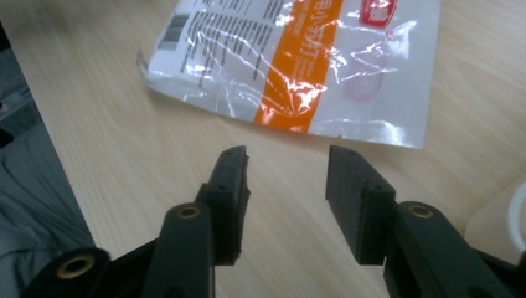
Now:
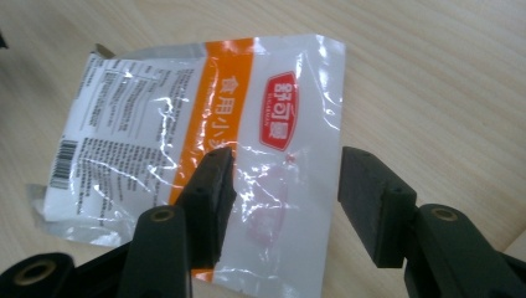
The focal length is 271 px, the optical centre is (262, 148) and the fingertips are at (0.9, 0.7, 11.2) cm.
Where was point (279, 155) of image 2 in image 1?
[378, 32]
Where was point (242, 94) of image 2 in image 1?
out of view
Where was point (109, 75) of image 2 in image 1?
out of view
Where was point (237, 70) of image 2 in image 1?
out of view
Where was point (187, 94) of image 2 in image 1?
out of view
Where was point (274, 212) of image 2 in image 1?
[372, 77]
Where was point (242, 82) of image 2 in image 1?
out of view
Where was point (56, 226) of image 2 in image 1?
[154, 86]
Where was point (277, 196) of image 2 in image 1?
[375, 63]
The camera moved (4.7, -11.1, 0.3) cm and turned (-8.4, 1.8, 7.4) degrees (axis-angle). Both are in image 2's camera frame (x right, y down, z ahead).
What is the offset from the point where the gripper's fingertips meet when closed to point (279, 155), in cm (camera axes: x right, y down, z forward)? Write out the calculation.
Same point in image 1: (378, 32)
Lens distortion: small
Without the rotation = (378, 32) rotated by (8.4, -1.8, -7.4) degrees = (358, -32)
Parallax in y = -32 - 155 = -187 px
Pixels from centre = -32 - 148 = -180 px
Depth = (focal length * move down - pixels from centre * move ahead) / parallax = (271 * (-11.1) - (-180) * 0.3) / (-187) = (-3008.1 - (-54)) / (-187) = -2954.1 / (-187) = 15.8 cm
Right of the camera = (x - centre x) * depth / focal length = (279 - 262) * 15.8 / 271 = 1.0 cm
Down from the camera = (y - centre y) * depth / focal length = (155 - 148) * 15.8 / 271 = 0.4 cm
Offset = (right, down, depth) - fingertips = (1.0, 0.4, 15.8) - (0.9, 0.7, 11.2) = (0.1, -0.3, 4.6) cm
Would the fingertips close on that exact spot? no
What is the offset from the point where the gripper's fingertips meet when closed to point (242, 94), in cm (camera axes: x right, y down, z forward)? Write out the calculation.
Same point in image 1: out of view, so can't triangulate
Estimated depth: about 17.0 cm
Right of the camera = (x - centre x) * depth / focal length = (242 - 262) * 17.0 / 271 = -1.3 cm
Down from the camera = (y - centre y) * depth / focal length = (94 - 148) * 17.0 / 271 = -3.4 cm
Offset = (right, down, depth) - fingertips = (-1.3, -3.4, 17.0) - (0.9, 0.7, 11.2) = (-2.2, -4.1, 5.8) cm
Would the fingertips close on that exact spot? no
